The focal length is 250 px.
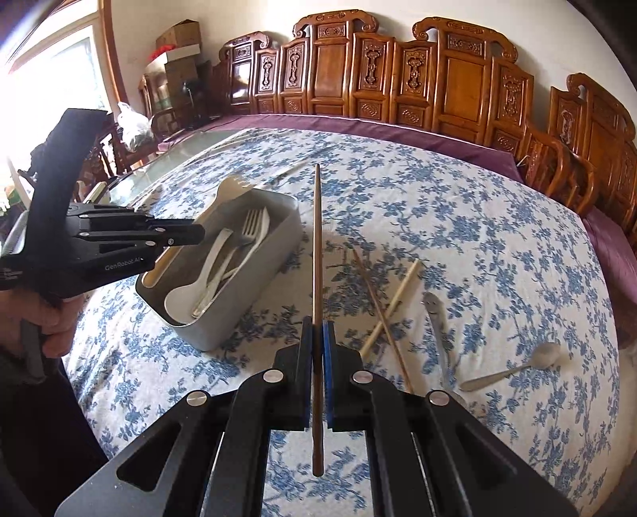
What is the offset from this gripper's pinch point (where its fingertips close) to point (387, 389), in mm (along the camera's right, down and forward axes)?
(22, 3, -58)

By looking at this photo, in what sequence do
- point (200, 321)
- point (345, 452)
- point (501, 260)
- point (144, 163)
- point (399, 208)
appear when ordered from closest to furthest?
1. point (345, 452)
2. point (200, 321)
3. point (501, 260)
4. point (399, 208)
5. point (144, 163)

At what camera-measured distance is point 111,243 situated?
0.361ft

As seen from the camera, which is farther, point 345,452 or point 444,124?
point 444,124

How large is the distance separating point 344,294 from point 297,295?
5.1 cm

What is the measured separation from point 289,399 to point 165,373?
217 mm

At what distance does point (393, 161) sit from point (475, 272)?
0.310 metres

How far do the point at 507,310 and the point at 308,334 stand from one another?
0.256m

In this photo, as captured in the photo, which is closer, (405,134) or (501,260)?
(501,260)

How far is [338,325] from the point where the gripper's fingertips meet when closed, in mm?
112

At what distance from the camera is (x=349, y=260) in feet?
0.959

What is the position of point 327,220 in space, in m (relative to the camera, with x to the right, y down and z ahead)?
(0.014, -0.069, 0.347)

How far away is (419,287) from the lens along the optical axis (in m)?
0.258

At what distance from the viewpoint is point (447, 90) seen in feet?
2.575

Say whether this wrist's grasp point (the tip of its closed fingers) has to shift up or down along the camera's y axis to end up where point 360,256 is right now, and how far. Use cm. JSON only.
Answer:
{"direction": "up", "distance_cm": 5.1}

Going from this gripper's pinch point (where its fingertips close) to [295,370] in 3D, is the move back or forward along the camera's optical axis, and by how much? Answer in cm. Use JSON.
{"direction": "back", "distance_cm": 4.5}

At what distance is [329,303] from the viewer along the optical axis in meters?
0.256

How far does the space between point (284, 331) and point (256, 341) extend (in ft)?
0.097

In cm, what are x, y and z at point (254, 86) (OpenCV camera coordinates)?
(-42.4, -122.8, 127.8)

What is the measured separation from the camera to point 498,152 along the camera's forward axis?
77.5 cm

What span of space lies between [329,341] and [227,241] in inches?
10.56

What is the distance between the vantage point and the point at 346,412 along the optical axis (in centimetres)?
6.6

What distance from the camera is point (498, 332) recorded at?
0.208 metres

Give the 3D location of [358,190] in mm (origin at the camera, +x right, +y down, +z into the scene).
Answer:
(69, -132, 395)

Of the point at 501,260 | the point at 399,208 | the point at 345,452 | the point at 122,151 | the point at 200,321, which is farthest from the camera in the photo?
the point at 122,151

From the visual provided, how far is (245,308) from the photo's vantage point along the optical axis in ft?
0.826

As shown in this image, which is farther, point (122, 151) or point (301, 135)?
point (122, 151)
